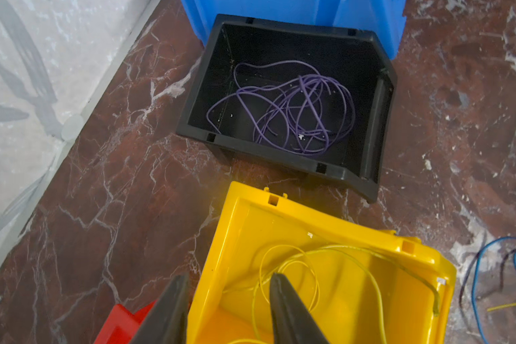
Which is closer to the gripper's fingertips, the yellow bin at (264, 221) or the black bin at (347, 54)?
Answer:
The yellow bin.
